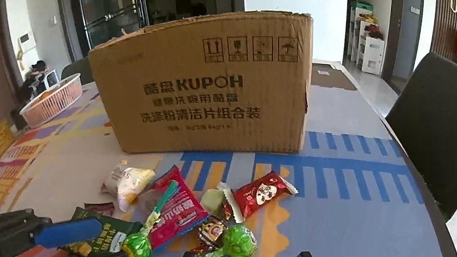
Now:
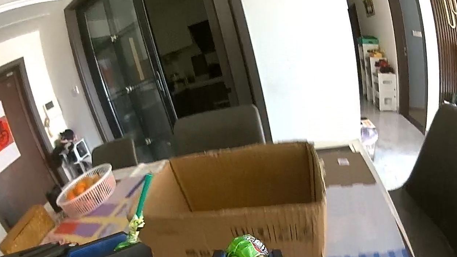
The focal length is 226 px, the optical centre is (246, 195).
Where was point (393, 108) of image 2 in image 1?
[376, 71]
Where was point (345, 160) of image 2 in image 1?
[325, 72]
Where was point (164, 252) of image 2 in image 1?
[120, 96]
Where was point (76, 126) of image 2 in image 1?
[49, 57]
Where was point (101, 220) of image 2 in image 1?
[62, 121]
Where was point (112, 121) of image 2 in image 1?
[86, 51]
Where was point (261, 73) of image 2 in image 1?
[247, 6]
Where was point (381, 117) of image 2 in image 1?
[362, 78]
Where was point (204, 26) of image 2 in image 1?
out of view
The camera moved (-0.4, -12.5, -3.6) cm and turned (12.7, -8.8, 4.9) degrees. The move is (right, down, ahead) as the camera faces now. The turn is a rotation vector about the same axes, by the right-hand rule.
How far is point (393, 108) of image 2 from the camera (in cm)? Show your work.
In image 1: (376, 71)
Lens distortion: too large to triangulate
Depth ≈ 277.5 cm
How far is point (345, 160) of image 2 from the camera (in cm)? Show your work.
In image 1: (325, 72)
Lens distortion: too large to triangulate
Depth ≈ 53.3 cm
